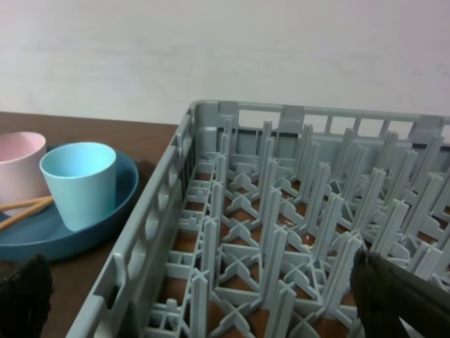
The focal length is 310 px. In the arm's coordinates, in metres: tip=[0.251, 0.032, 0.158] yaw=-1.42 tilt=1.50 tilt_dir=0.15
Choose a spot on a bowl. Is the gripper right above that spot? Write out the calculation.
Bowl: pixel (11, 248)
Going straight down, the gripper lands: below the image
Error right in the image ≈ -0.165 m
Error up in the image ≈ 0.134 m
Image right, in the arm's axes = (cos(yaw), sin(yaw)) = (cos(-1.42), sin(-1.42)) = (0.150, -0.989)
Image up, in the arm's axes = (-sin(yaw), cos(yaw)) = (0.989, 0.150)
Move = error right × image right + error up × image up = -0.165 × (0.150, -0.989) + 0.134 × (0.989, 0.150) = (0.108, 0.183) m
Goal = tip + move = (0.251, 0.032) + (0.108, 0.183) = (0.359, 0.215) m
Distance to move = √(0.108² + 0.183²) = 0.212 m
Lined up (within 0.02 m)? 0.212 ≥ 0.02, so no
